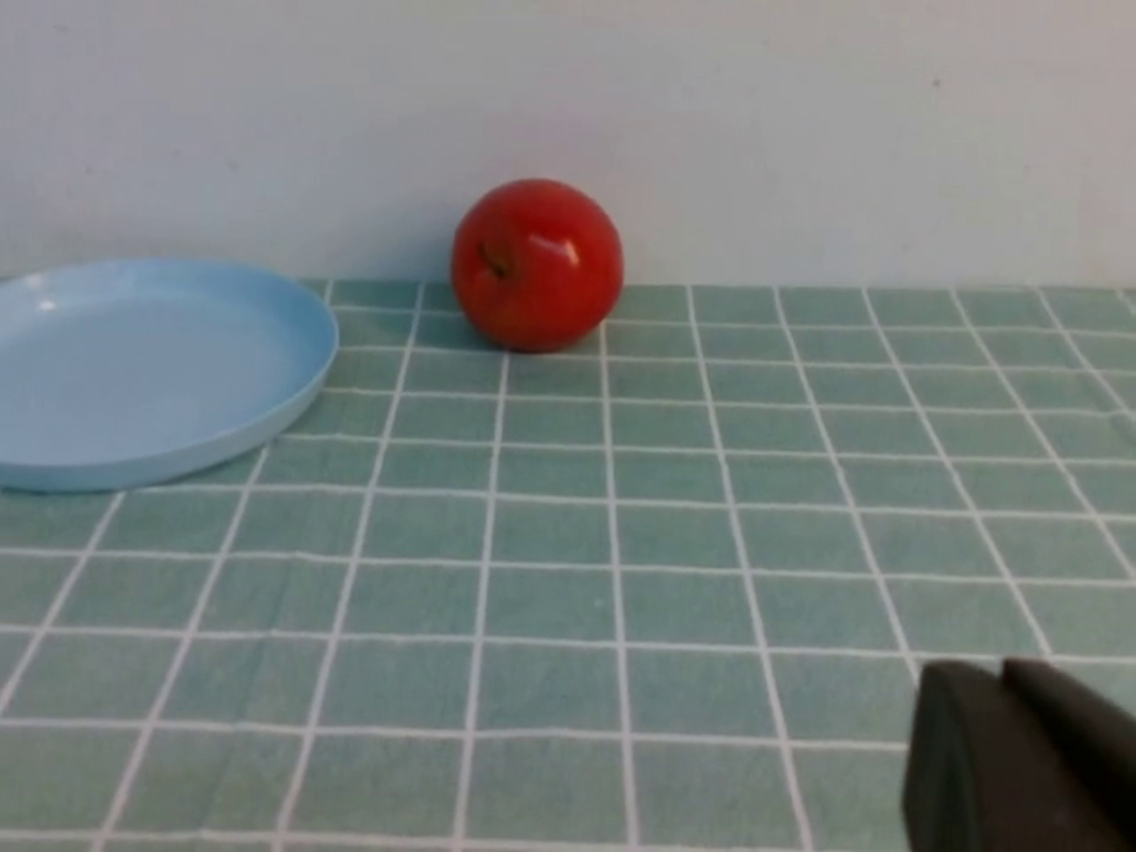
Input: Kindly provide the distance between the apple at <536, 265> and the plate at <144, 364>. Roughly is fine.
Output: Approx. 0.17 meters
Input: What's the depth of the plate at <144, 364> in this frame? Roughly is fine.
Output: Approx. 0.46 meters
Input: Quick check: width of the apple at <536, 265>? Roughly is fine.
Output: Approx. 0.08 meters
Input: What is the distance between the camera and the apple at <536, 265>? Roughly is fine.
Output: Approx. 0.45 meters
